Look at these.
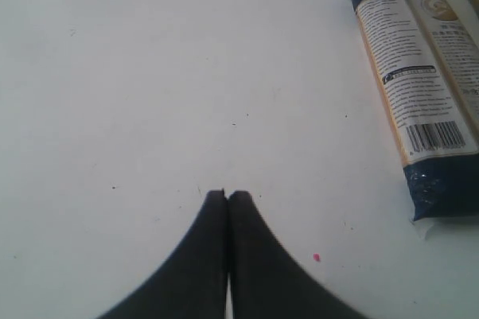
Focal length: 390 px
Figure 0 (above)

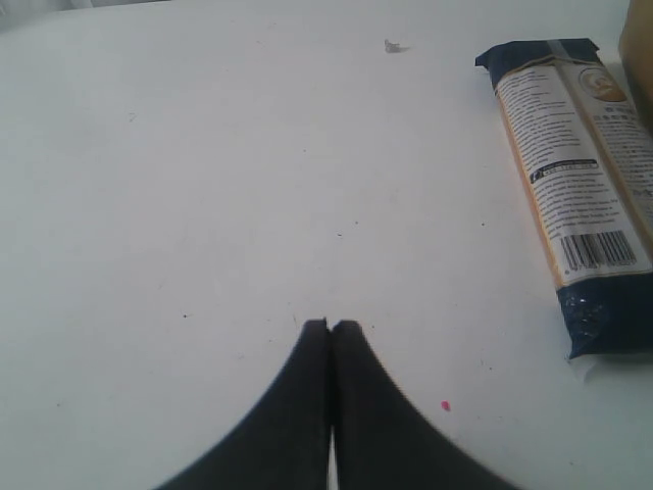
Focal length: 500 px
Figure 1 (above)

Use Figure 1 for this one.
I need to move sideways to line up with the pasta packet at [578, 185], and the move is 0.155 m to the right.
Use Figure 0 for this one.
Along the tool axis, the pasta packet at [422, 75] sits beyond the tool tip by 0.211 m.
